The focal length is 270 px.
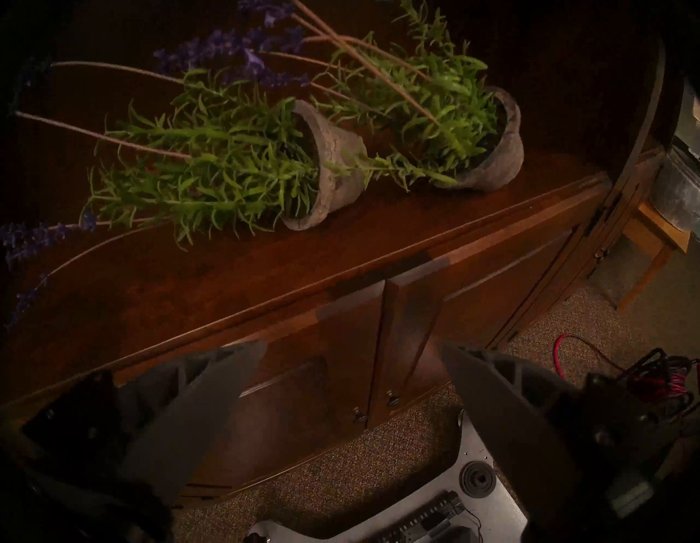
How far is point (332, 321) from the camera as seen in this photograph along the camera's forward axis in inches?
7.85

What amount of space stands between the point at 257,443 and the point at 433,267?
13.10 inches

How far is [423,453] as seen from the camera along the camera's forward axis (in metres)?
0.735

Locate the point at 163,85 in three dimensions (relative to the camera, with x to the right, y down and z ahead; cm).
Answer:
(-22.0, -22.3, 26.2)

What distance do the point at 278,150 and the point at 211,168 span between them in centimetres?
5.1

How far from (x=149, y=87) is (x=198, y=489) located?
648 millimetres

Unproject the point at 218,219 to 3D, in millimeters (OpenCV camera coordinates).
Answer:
(-80, -33, 157)

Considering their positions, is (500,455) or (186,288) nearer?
(500,455)

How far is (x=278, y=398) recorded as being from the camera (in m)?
0.255

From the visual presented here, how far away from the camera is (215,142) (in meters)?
0.144

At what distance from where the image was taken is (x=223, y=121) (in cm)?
14.8

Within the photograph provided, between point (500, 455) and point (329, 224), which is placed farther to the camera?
point (329, 224)

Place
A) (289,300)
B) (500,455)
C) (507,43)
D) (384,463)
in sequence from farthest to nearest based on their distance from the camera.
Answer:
(384,463), (507,43), (289,300), (500,455)

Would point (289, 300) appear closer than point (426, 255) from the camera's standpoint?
Yes

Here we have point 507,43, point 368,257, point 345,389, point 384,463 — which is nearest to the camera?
point 368,257

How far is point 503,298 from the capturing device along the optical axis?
396 millimetres

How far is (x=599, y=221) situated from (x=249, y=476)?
825mm

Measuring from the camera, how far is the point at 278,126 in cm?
16.7

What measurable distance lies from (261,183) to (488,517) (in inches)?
34.20

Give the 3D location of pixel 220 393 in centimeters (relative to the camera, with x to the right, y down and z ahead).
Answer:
(-4.2, 3.9, 8.1)

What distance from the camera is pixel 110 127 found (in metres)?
0.260

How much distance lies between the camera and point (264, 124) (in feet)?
0.522

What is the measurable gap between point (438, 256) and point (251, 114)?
0.175m
